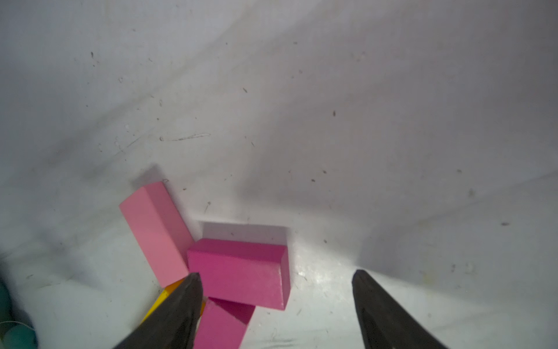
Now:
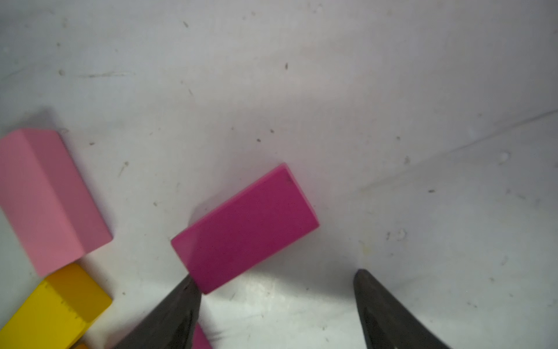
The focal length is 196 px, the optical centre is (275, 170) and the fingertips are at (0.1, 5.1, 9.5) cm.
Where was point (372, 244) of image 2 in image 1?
[435, 275]
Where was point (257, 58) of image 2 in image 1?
[306, 110]
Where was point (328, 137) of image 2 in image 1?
[380, 174]
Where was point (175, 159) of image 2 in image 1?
[244, 198]
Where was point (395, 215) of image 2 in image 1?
[460, 248]
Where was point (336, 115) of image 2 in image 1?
[386, 153]
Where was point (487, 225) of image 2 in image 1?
out of view
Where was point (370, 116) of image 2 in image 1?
[424, 151]
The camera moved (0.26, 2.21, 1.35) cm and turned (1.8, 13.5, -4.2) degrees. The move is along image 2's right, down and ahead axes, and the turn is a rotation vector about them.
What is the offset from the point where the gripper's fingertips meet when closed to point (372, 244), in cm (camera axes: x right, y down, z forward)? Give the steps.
Same point in image 1: (435, 275)
Lens distortion: small
Without the rotation = (435, 275) rotated by (-1.8, -13.5, 4.2) degrees = (364, 276)
Disparity in y = 276 - 244 = 32 px
Pixels from centre = 276 - 170 = 106 px
Depth = (focal length × move down - pixels from centre × move ahead) / disparity = (196 × 2.21 - 106 × 1.35) / 32 = (433.16 - 143.1) / 32 = 290.06 / 32 = 9.1 cm
Right of the camera ≈ 4.5 cm
Down from the camera ≈ 3.2 cm
From the fingertips = (right, down, depth) - fingertips = (4.5, 3.2, 9.1) - (0.1, 5.1, 9.5) = (4.4, -1.9, -0.4) cm
Between the fingers? no
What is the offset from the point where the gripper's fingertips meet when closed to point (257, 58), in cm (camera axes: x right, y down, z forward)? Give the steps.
Same point in image 1: (306, 110)
Lens distortion: small
Without the rotation = (306, 110) rotated by (-1.8, -13.5, 4.2) degrees = (264, 118)
Disparity in y = 118 - 58 = 60 px
Pixels from centre = 118 - 170 = -52 px
Depth = (focal length × move down - pixels from centre × move ahead) / disparity = (196 × 2.21 - (-52) × 1.35) / 60 = (433.16 - (-70.2)) / 60 = 503.36 / 60 = 8.4 cm
Right of the camera ≈ -0.8 cm
Down from the camera ≈ -4.5 cm
From the fingertips = (right, down, depth) - fingertips = (-0.8, -4.5, 8.4) - (0.1, 5.1, 9.5) = (-0.9, -9.6, -1.1) cm
Between the fingers? no
